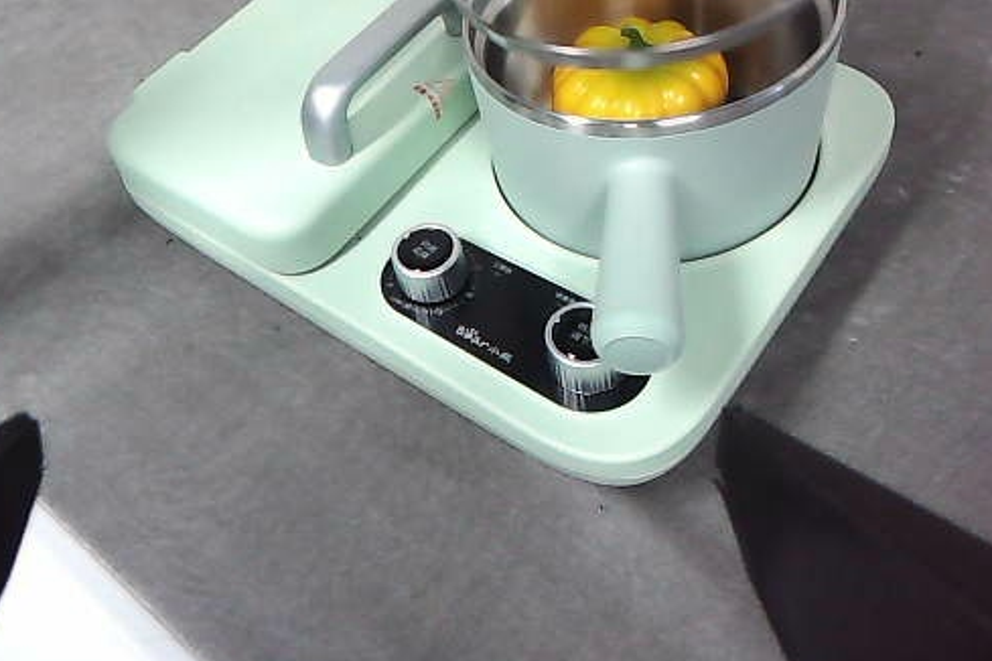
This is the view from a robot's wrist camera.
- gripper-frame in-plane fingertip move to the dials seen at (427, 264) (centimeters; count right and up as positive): +2, -9
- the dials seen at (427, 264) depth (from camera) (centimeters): 41
